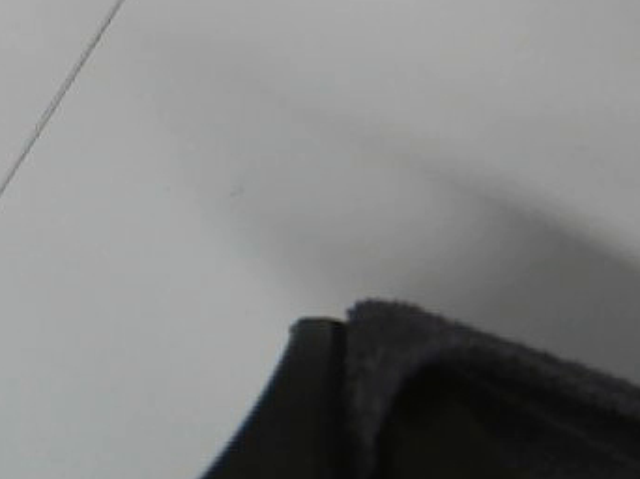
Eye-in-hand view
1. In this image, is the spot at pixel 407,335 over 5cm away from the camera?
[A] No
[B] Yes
B
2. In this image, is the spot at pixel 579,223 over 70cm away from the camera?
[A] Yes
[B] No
B
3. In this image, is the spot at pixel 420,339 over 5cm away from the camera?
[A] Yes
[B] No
A
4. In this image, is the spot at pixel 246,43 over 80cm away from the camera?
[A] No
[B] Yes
A
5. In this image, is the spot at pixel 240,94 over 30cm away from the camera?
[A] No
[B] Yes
B
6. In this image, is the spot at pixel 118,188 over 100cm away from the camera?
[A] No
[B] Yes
A
